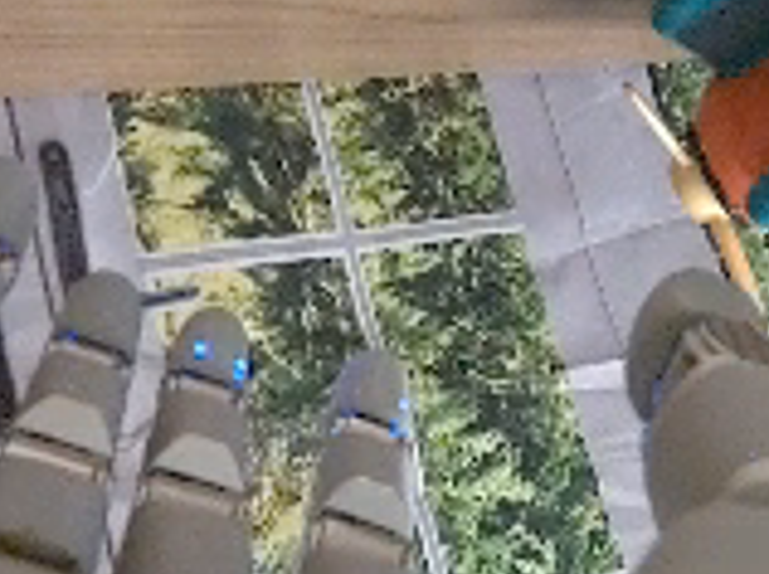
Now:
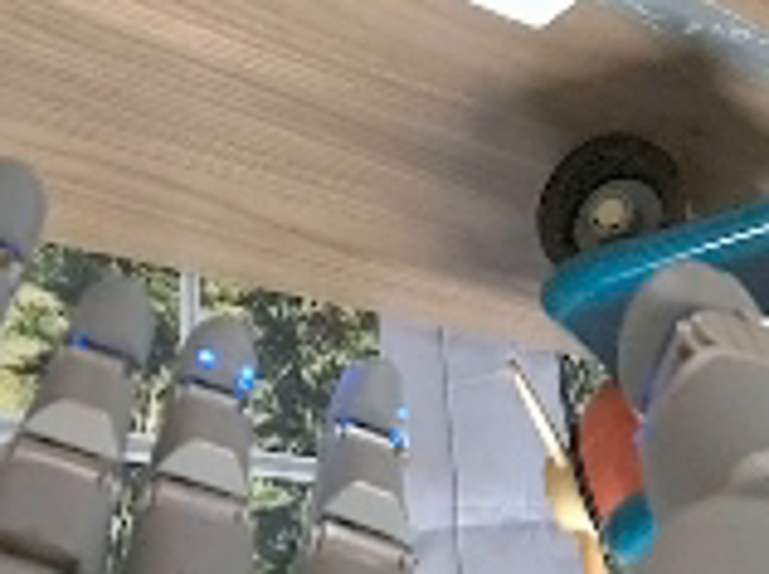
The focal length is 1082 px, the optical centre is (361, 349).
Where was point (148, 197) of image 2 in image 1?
[266, 21]
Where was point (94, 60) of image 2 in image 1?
out of view
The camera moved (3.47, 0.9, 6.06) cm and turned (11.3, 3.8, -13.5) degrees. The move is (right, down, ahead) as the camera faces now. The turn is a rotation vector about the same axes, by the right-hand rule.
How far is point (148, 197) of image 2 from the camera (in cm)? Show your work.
Match in image 1: (266, 21)
Lens distortion: small, but non-square pixels can throw off triangulation
Depth by eye ≈ 45.5 cm
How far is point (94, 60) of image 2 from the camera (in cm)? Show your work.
Match in image 1: out of view, so can't triangulate
Depth by eye ≈ 36.2 cm
